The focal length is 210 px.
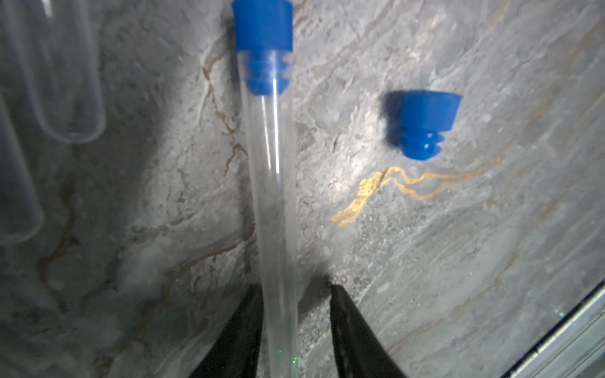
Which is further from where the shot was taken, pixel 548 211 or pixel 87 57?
pixel 548 211

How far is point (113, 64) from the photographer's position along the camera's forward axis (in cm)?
6.0

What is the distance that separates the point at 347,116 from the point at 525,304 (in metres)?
0.154

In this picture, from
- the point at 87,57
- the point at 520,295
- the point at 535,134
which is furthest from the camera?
the point at 520,295

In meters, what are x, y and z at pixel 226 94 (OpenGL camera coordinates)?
(-0.023, 0.025, -0.066)

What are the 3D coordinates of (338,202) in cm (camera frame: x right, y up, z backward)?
(1.6, -0.9, -8.4)

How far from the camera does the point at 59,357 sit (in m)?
0.094

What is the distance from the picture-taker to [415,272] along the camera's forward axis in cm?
10.3

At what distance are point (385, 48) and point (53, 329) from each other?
164 mm

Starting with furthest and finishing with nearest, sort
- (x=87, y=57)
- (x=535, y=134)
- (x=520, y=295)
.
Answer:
(x=520, y=295)
(x=535, y=134)
(x=87, y=57)

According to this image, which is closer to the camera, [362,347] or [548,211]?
[362,347]

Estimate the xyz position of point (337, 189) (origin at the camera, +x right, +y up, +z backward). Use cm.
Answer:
(1.5, -0.4, -8.2)

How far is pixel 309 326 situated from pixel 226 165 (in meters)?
0.086

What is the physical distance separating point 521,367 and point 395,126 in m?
0.196

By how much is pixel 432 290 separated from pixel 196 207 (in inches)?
4.72

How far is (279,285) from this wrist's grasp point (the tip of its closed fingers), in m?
0.015

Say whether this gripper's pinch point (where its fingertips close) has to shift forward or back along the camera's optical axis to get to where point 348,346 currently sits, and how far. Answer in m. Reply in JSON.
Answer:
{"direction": "back", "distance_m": 0.023}

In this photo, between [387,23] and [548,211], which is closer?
[387,23]

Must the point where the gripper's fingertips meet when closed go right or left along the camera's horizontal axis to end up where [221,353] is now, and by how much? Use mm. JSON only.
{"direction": "left", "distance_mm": 22}

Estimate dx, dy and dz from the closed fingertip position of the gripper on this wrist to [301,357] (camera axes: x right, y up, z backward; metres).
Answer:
(0.001, -0.039, -0.018)

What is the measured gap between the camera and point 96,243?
0.256ft

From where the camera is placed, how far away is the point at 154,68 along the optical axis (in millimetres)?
62

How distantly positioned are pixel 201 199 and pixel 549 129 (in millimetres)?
139

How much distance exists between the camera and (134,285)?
3.38 inches

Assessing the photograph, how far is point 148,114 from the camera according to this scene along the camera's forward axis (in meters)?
0.066

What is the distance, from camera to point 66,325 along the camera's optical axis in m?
0.088

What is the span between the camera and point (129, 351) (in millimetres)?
98
